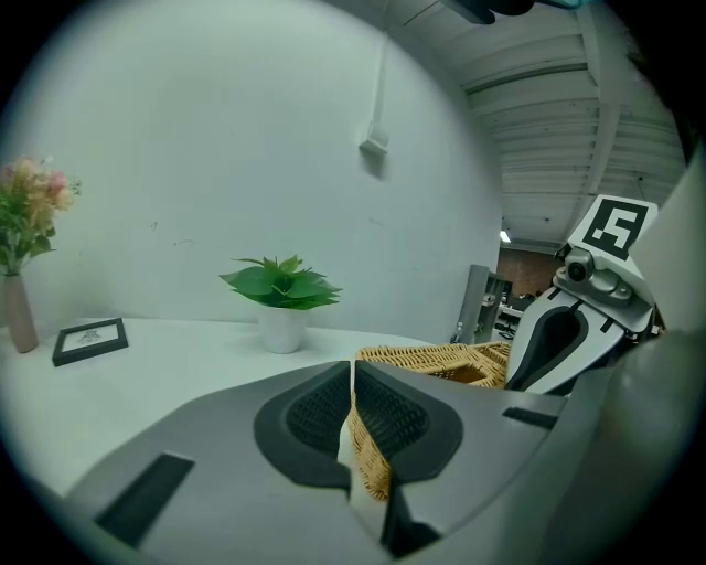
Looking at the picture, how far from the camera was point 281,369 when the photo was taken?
9.94 inches

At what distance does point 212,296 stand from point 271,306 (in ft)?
0.679

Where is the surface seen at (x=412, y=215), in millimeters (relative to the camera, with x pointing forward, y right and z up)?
(625, 240, 264)

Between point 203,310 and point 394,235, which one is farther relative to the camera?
point 394,235

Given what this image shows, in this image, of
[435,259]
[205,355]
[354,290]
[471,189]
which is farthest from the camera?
[471,189]

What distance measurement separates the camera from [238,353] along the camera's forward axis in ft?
0.855

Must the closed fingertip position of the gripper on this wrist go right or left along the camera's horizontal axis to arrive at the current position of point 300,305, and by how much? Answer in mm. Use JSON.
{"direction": "left", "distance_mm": 91}

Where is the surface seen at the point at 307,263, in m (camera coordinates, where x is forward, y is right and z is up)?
(0.439, -0.121, 0.049)

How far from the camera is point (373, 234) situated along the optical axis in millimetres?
538

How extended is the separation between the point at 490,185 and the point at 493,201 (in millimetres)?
168

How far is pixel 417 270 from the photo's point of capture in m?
0.703

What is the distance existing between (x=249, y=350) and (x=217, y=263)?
0.211 m

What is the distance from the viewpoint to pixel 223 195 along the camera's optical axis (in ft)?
0.976

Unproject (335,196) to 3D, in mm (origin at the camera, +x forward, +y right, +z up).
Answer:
(444, -47, 240)

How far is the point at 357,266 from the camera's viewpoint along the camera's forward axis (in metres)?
0.528

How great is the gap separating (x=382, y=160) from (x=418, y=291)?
1.847 ft

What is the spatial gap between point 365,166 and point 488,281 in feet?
3.972

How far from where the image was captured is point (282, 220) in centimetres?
38.3

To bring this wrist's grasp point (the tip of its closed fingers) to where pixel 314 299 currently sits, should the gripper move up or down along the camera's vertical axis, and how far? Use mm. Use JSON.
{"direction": "up", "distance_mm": 25}

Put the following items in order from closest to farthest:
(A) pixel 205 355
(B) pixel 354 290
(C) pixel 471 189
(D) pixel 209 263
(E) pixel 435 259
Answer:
(A) pixel 205 355 < (D) pixel 209 263 < (B) pixel 354 290 < (E) pixel 435 259 < (C) pixel 471 189

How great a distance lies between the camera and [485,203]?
1117 millimetres

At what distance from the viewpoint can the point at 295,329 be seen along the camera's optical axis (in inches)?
11.23

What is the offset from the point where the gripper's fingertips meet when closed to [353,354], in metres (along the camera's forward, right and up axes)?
(0.224, -0.005, -0.102)

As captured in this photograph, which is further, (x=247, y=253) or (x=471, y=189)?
(x=471, y=189)

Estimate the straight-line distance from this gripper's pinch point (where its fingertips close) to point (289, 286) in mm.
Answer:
198

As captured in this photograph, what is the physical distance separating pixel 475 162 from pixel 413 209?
97.2cm

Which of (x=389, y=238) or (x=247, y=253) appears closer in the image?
(x=247, y=253)
